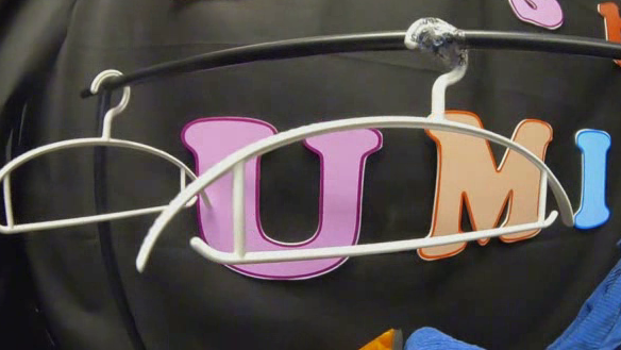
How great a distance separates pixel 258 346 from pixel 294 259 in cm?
48.4

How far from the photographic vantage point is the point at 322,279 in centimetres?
56.0

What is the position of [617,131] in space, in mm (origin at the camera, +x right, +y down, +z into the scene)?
(814, -144, 634)

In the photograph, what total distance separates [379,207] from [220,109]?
321 millimetres

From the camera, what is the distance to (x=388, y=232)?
0.567 m

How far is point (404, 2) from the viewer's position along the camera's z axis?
54.4cm

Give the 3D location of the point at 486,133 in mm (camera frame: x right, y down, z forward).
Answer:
(135, -38, 236)

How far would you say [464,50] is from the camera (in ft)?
0.724

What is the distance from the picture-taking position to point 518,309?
2.049ft

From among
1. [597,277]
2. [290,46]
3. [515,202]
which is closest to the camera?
[290,46]

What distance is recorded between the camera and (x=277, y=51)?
26.4 centimetres

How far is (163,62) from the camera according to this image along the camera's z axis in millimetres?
509

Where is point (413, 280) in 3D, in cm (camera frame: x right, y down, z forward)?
(18.1, 22.3, 58.0)

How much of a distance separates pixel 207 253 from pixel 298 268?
402 mm

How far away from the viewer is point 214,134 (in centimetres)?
52.4

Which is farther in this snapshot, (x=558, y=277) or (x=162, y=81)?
(x=558, y=277)

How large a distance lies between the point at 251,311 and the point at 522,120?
2.202 ft

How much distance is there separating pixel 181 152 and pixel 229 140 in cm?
8.4

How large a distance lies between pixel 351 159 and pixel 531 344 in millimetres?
722

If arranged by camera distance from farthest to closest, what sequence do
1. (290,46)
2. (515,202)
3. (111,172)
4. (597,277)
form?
(597,277) > (515,202) > (111,172) > (290,46)

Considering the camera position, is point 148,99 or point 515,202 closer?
point 148,99

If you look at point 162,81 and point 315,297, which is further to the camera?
point 315,297

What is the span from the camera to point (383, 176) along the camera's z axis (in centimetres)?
55.8
